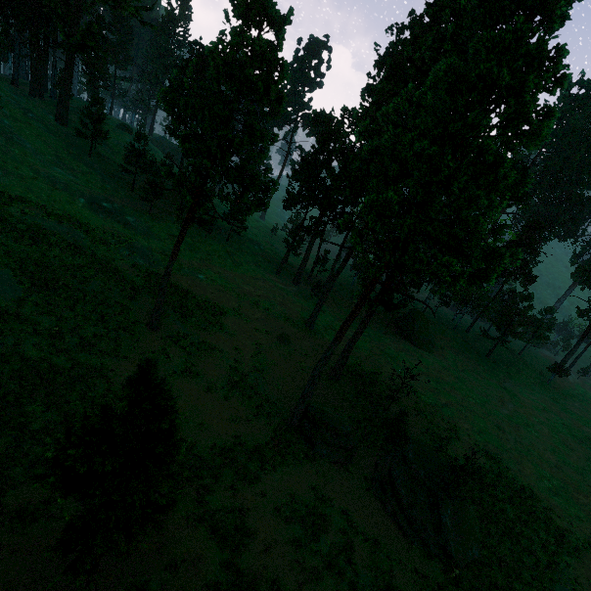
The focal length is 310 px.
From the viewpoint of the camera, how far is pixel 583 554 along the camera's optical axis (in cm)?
2324

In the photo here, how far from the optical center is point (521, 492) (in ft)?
89.0

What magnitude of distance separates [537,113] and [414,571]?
1011 inches

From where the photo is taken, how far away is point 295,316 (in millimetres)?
41531

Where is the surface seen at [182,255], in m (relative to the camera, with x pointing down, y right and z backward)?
(-5.06, -14.51, -40.67)

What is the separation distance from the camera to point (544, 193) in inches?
2655

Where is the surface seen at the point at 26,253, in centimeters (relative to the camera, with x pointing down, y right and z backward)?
(-314, -2037, -2428)

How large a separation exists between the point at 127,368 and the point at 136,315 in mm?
5963

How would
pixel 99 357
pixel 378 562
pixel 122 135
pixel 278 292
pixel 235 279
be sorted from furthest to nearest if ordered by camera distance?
pixel 122 135 > pixel 278 292 > pixel 235 279 > pixel 99 357 > pixel 378 562

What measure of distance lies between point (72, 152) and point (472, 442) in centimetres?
6284

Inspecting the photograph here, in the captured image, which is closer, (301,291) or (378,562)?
(378,562)

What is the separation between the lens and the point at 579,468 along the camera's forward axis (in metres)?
35.6

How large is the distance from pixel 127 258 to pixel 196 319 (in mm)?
10082

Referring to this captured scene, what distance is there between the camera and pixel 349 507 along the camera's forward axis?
19.5m

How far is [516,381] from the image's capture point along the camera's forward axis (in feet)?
182

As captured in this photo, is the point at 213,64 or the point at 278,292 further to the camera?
the point at 278,292

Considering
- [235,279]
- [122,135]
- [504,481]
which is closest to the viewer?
[504,481]

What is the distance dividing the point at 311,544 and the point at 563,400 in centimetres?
6172

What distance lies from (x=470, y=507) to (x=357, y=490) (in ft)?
27.5

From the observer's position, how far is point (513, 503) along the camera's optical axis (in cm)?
2549

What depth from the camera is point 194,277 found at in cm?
3798

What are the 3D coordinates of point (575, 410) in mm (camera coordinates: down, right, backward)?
(19794, 48210, -52471)

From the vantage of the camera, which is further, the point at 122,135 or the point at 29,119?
the point at 122,135
